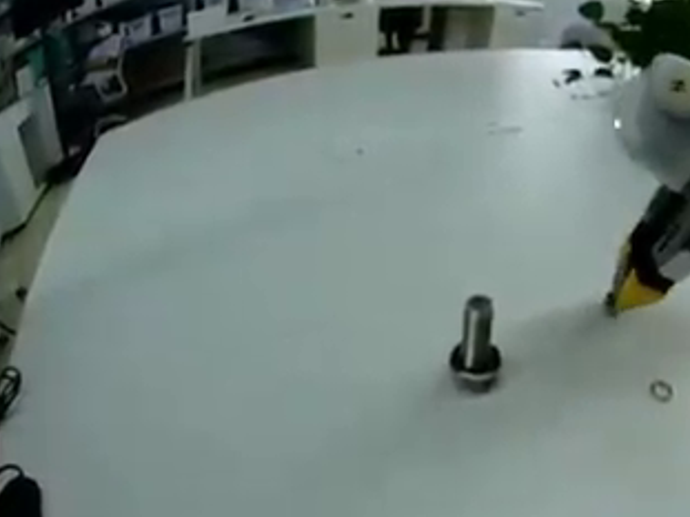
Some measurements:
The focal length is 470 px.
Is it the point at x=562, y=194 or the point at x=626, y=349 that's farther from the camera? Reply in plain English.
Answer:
I'd go with the point at x=562, y=194.
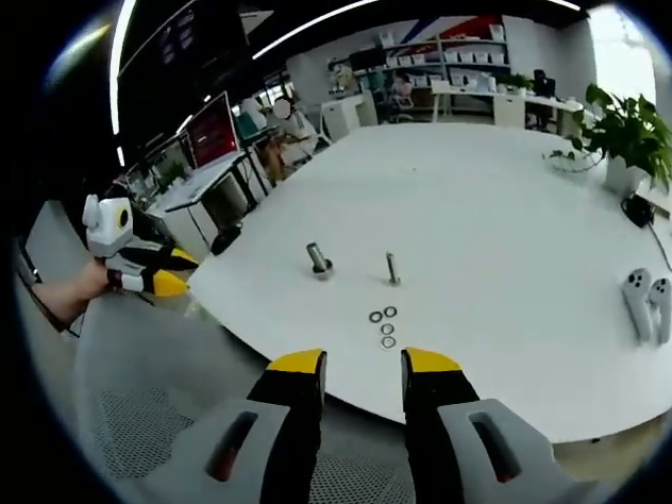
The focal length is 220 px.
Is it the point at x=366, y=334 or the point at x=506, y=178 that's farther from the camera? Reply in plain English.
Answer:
I'd go with the point at x=506, y=178.
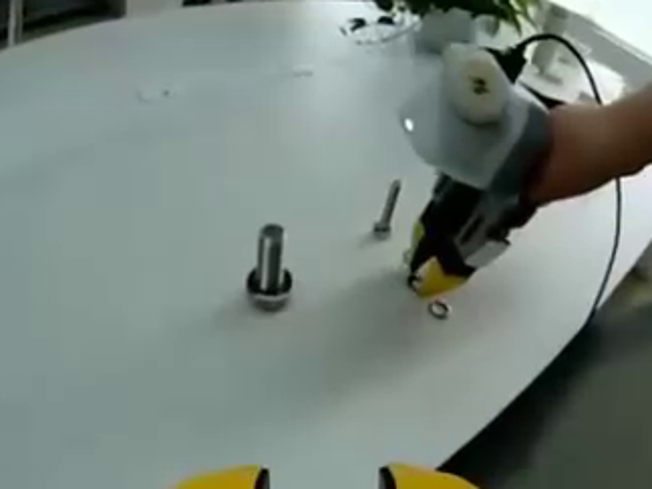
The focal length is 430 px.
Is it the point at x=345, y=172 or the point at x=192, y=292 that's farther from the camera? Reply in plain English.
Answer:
I'd go with the point at x=345, y=172.
